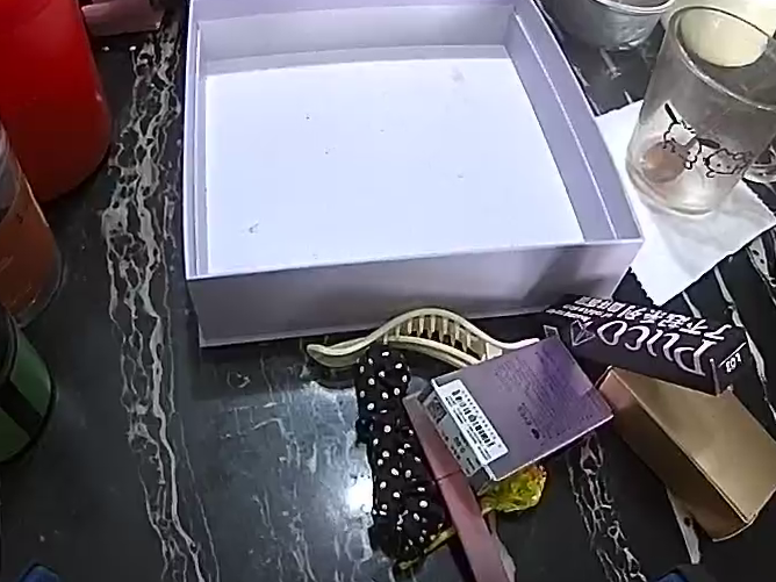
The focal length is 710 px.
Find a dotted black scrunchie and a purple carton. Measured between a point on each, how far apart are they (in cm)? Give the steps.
Dotted black scrunchie: at (393, 453), depth ≈ 31.0 cm
Purple carton: at (515, 412), depth ≈ 29.7 cm
Difference in the image plane ≈ 5.5 cm
Depth difference = 31.0 − 29.7 = 1.3 cm
Straight-line distance = √(difference in the image plane² + depth difference²) = √(5.5² + 1.3²) = 5.7 cm
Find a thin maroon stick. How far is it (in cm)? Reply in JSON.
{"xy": [474, 560], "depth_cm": 29.1}
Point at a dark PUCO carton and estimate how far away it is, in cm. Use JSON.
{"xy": [653, 343], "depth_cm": 27.8}
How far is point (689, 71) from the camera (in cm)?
31.4
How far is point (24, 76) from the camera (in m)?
0.312
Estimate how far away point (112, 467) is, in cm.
32.3
